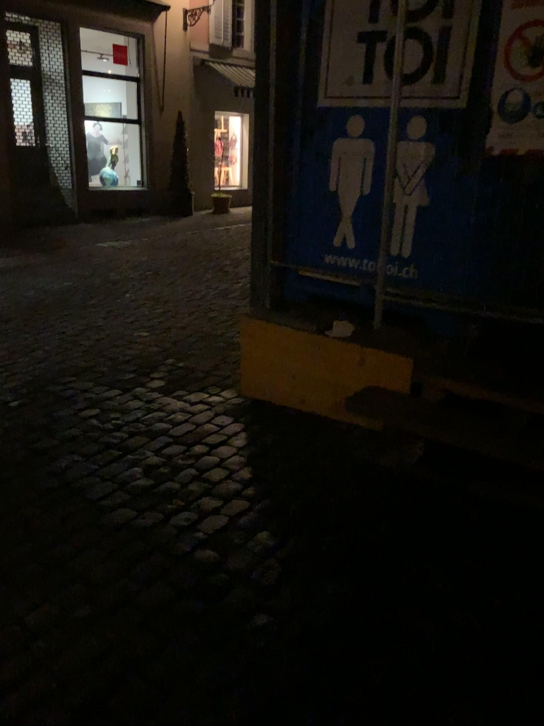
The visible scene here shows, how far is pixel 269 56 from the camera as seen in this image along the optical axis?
3.13 meters

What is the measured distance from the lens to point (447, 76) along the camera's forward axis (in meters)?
2.58

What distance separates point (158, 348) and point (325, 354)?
176 cm

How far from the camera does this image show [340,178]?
301 cm

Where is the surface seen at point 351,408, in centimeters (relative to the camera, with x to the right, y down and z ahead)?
(37, 25, 276)

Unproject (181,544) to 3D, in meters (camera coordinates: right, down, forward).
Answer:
(-0.34, 0.71, 2.26)

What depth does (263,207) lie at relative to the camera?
3527 mm

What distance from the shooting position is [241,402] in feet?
11.5

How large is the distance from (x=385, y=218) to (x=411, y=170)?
26 centimetres

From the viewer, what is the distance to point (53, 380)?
3998mm

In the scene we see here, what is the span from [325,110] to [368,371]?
4.30 feet

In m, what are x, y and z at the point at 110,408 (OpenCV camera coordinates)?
(-0.94, 0.31, 3.52)

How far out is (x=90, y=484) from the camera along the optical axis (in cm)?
273

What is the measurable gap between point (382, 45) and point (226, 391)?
2.05 metres

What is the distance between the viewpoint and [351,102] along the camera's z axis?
9.44ft

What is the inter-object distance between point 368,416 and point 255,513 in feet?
2.30

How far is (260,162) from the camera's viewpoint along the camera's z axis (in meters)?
3.42
